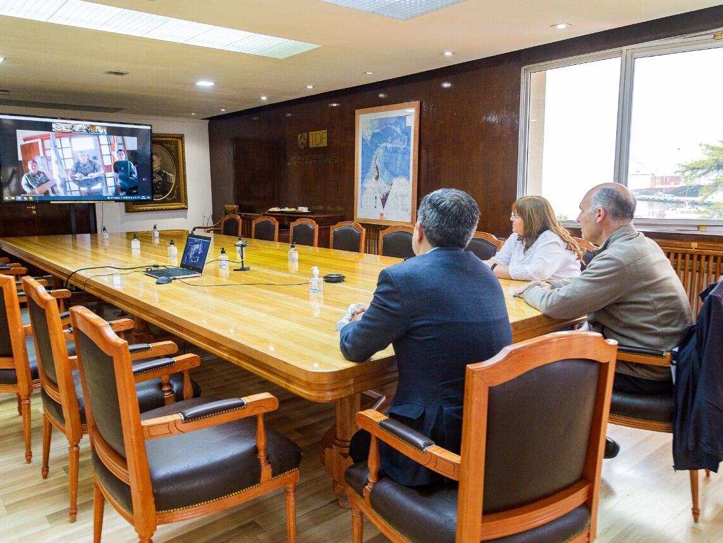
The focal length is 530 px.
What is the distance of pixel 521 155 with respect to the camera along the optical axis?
4.95 m

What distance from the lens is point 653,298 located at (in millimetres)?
2081

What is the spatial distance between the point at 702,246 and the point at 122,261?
163 inches

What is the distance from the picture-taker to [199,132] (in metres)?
9.77

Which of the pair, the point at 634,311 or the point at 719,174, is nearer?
the point at 634,311

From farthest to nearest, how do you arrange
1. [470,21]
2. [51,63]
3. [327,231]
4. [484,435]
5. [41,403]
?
[327,231]
[51,63]
[470,21]
[41,403]
[484,435]

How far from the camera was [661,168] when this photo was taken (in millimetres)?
4230

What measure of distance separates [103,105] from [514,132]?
6.32 metres

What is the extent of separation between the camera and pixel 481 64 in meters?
5.19

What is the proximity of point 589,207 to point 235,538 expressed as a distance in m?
1.91

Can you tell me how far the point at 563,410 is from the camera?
47.8 inches

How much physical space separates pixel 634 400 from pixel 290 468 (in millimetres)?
1330

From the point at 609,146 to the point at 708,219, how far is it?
0.98 meters

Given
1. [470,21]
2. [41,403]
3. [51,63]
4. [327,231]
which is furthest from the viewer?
[327,231]

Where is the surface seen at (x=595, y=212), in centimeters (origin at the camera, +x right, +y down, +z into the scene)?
(97, -24, 222)

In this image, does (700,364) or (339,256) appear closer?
(700,364)

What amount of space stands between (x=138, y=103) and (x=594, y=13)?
6.40m

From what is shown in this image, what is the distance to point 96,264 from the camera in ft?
11.9

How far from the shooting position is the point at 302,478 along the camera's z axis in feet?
7.70

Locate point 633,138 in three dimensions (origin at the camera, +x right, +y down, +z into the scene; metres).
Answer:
(2.20, -1.08, 4.34)

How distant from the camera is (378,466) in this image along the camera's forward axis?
4.80 ft

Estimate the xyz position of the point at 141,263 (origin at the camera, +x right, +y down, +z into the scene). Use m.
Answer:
(-1.52, -0.06, 3.65)

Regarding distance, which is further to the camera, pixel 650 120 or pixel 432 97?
pixel 432 97
